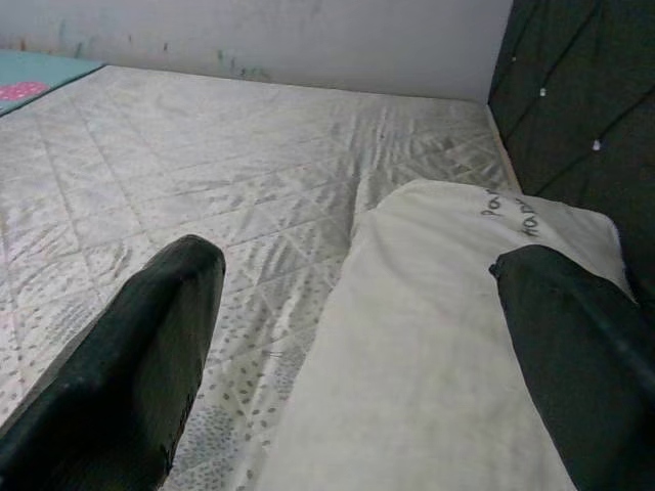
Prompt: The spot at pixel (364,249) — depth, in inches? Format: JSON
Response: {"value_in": 20}

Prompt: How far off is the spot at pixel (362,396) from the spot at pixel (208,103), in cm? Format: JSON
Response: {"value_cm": 106}

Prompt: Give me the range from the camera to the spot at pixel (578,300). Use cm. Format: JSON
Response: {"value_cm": 7}

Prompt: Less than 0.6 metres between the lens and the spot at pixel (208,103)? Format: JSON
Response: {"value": false}

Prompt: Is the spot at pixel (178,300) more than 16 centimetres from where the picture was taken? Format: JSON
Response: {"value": false}

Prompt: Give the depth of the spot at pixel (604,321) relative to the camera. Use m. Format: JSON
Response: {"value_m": 0.07}

